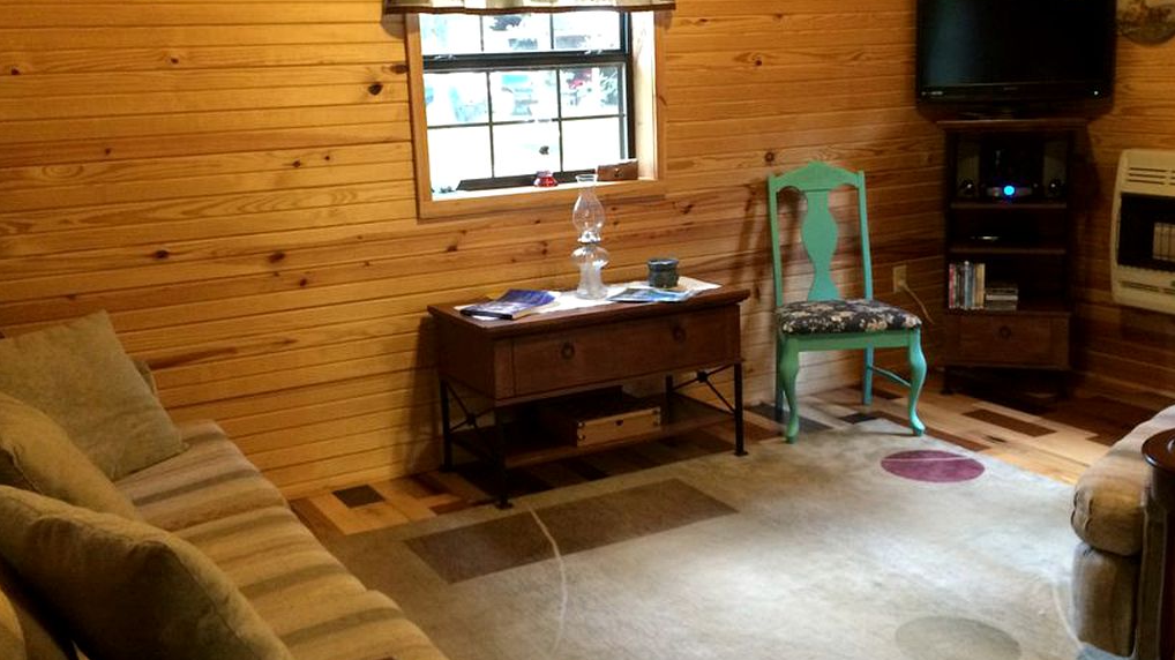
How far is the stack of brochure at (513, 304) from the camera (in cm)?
415.2
